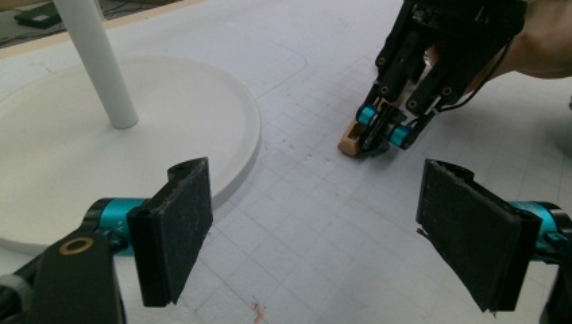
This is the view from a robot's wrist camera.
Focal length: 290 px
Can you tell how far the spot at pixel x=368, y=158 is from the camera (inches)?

9.1 in

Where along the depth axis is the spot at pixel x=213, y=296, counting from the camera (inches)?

5.9 in

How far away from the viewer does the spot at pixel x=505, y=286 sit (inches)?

2.6 in

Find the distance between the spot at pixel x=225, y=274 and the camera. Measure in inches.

6.3 in

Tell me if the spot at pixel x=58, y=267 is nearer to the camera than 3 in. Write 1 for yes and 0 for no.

1

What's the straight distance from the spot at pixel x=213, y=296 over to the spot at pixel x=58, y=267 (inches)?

4.3 in

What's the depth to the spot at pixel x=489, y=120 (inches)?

11.1 in

